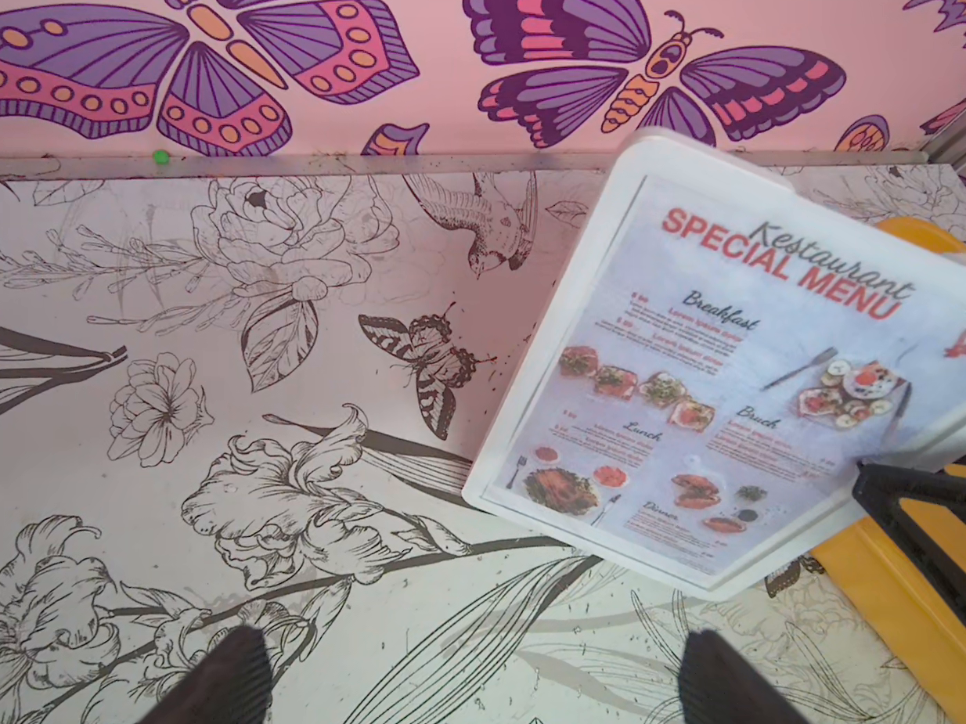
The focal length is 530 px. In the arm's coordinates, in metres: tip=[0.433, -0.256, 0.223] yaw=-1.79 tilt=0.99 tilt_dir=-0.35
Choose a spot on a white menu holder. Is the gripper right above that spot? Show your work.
White menu holder: pixel (757, 345)
Where the gripper would land: (400, 669)
Error right in the picture ≈ 0.113 m
Error up in the picture ≈ 0.097 m
Picture right, in the arm's axes = (cos(yaw), sin(yaw)) = (cos(-1.79), sin(-1.79)) = (-0.217, -0.976)
Picture up, in the arm's axes = (-sin(yaw), cos(yaw)) = (0.976, -0.217)
Move = error right × picture right + error up × picture up = 0.113 × (-0.217, -0.976) + 0.097 × (0.976, -0.217) = (0.070, -0.131) m
Target = tip + move = (0.433, -0.256) + (0.070, -0.131) = (0.503, -0.387) m
Length of the move = √(0.070² + (-0.131)²) = 0.149 m
Lined up (within 0.02 m)? 0.149 ≥ 0.02, so no
